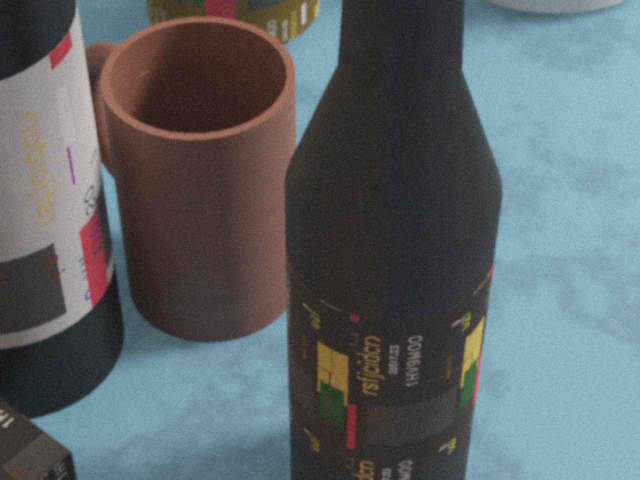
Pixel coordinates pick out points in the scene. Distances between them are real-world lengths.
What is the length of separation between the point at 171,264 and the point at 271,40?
0.086 m

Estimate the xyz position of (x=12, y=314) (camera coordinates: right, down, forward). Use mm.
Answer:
(-101, 24, 461)

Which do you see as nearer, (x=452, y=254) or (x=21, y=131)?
(x=452, y=254)

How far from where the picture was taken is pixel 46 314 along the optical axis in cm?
46.8

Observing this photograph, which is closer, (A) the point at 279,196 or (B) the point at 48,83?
(B) the point at 48,83

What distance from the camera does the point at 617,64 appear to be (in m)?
0.643

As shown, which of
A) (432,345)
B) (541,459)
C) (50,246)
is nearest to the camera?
(432,345)

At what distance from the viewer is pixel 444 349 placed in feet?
1.299

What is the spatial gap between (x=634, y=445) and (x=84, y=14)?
1.101 feet

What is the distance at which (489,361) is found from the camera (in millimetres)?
520

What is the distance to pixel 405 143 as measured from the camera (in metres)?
0.350

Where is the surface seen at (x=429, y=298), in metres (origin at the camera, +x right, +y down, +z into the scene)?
(0.029, 0.016, 0.377)

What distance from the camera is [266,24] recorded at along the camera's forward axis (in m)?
0.630

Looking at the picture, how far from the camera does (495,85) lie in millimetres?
633

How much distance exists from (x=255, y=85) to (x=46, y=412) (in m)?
0.139

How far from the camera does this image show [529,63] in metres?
0.644

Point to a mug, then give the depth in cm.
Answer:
(201, 183), 46.8 cm

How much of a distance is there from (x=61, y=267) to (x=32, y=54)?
0.281 ft
